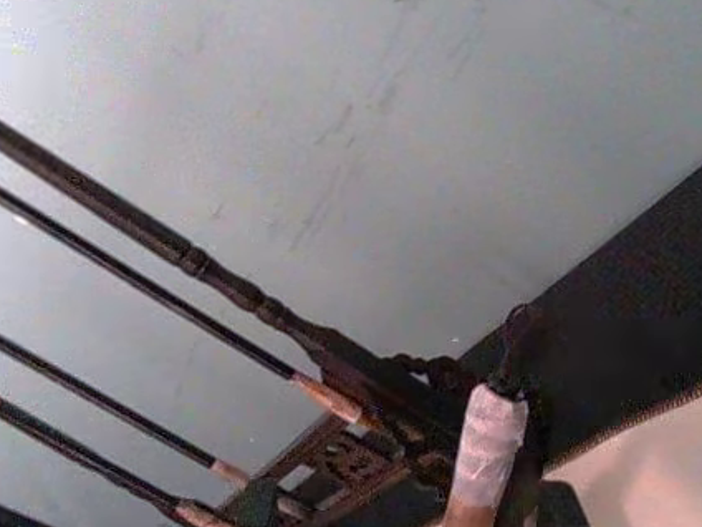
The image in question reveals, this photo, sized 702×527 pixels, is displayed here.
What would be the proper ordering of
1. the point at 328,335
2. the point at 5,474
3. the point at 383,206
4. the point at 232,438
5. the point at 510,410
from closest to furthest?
1. the point at 510,410
2. the point at 328,335
3. the point at 383,206
4. the point at 232,438
5. the point at 5,474

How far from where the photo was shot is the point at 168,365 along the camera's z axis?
65.1 cm

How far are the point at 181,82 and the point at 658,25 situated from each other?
28.5cm

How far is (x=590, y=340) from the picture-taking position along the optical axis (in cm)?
36.1

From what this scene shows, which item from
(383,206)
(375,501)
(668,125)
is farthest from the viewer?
(375,501)

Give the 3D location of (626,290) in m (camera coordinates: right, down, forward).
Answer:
(0.154, 0.015, 0.356)

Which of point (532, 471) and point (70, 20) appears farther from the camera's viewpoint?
point (70, 20)

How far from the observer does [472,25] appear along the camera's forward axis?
35.5 cm

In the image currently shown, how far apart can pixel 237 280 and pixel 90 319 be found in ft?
1.29

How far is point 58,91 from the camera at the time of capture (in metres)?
0.46

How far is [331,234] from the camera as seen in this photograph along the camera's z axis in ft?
1.58

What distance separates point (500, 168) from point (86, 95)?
284mm

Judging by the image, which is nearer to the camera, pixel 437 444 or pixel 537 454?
pixel 437 444

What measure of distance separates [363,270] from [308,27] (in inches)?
7.27

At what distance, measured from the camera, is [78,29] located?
426 mm

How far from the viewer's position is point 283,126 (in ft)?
1.41

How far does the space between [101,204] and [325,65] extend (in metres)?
0.17

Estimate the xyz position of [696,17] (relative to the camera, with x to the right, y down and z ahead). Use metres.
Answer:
(0.172, -0.122, 0.321)

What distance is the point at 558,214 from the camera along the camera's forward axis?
16.37 inches

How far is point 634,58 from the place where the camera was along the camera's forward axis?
341 millimetres

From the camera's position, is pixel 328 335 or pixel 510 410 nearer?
pixel 510 410

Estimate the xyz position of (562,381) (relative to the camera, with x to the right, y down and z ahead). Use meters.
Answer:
(0.120, 0.067, 0.364)

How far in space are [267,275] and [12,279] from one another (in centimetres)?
27.1
